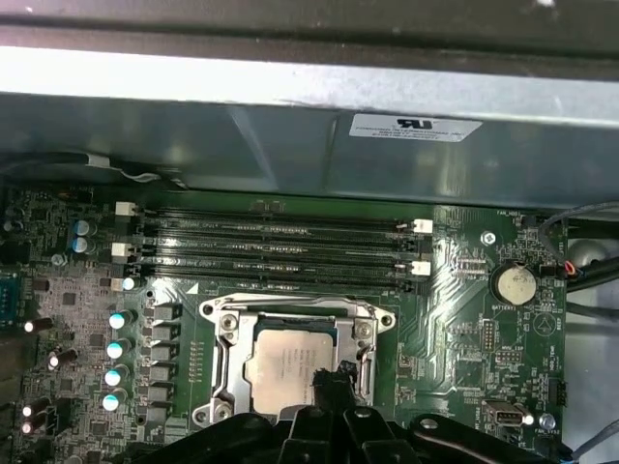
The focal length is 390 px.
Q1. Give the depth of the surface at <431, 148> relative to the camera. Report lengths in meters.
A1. about 0.112 meters

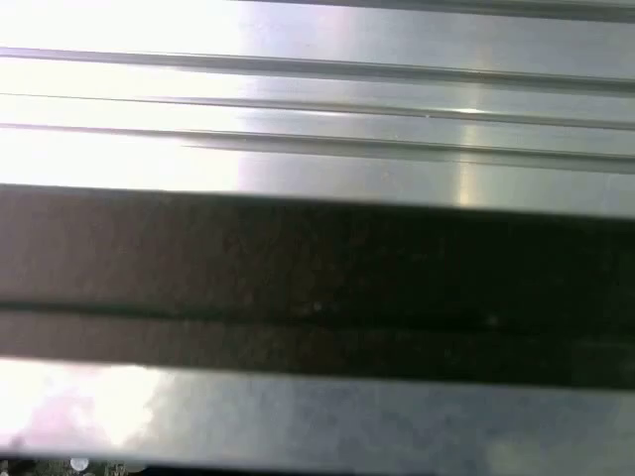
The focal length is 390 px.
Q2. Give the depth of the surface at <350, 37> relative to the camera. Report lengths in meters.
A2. about 0.198 meters

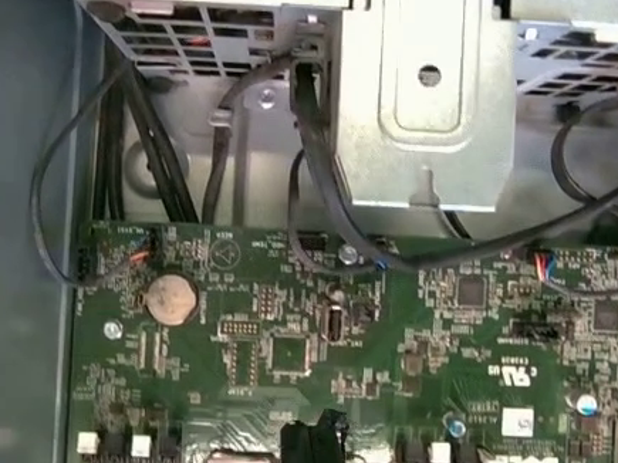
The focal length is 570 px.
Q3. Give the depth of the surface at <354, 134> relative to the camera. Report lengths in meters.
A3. about 0.152 meters

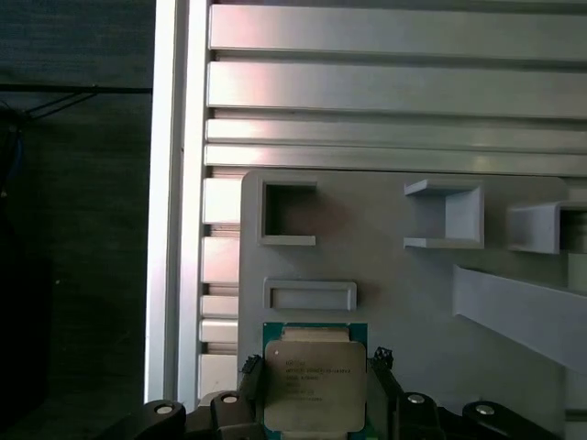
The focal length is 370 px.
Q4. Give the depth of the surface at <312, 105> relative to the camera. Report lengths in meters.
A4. about 0.247 meters

